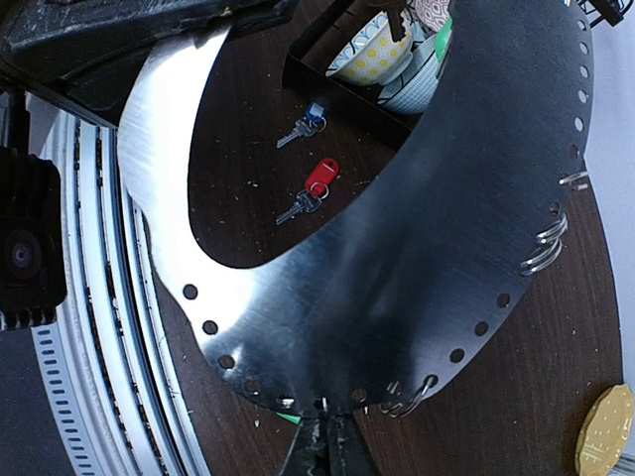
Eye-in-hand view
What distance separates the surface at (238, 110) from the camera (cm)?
I'd estimate 35.5 cm.
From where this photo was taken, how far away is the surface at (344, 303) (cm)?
It's roughly 7.9 cm from the lens.
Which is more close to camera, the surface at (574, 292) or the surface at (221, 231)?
The surface at (221, 231) is closer.
